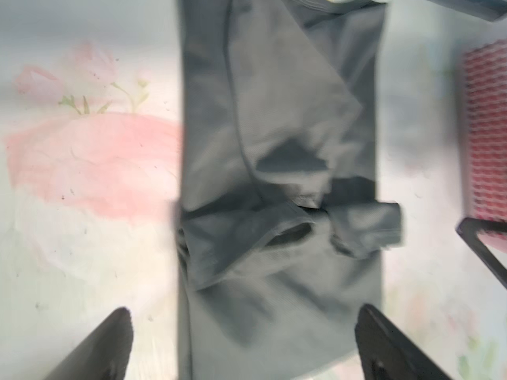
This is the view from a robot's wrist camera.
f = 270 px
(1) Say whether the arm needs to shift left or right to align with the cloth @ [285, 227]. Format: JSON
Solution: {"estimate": "right"}
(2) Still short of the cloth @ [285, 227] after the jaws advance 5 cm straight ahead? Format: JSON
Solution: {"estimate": true}
